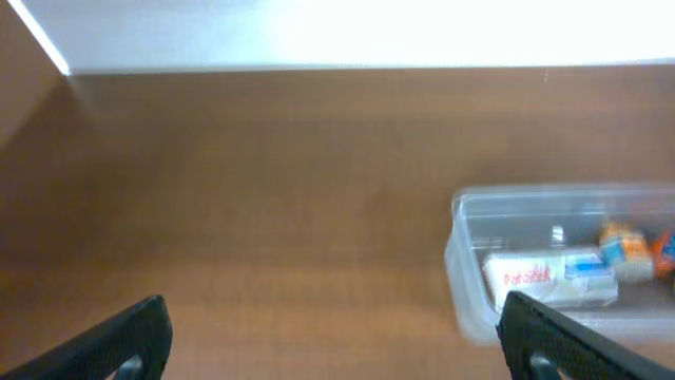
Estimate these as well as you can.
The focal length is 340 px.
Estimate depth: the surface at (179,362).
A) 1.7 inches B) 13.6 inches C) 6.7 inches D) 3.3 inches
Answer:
B
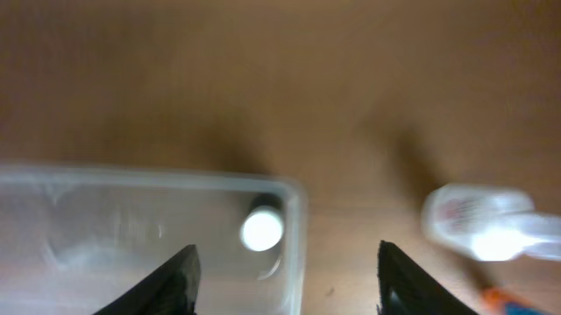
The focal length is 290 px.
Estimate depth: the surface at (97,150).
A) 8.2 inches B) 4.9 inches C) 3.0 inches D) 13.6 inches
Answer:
D
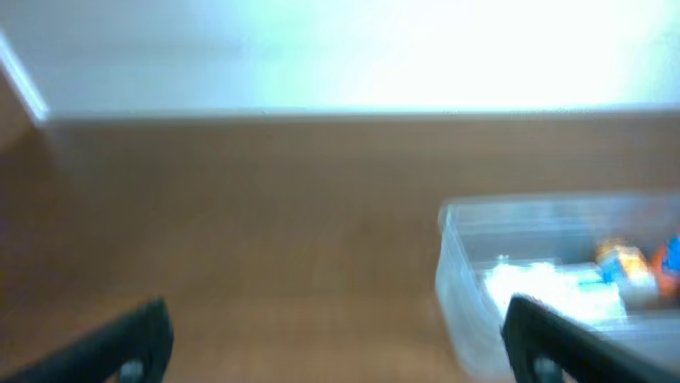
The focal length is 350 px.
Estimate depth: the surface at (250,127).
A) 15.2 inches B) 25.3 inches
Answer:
B
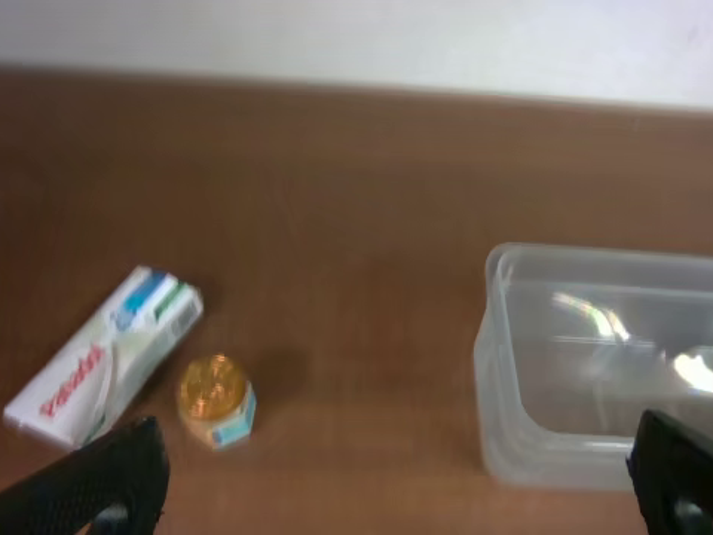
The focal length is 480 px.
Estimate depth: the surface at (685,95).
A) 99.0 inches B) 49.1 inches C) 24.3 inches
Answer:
C
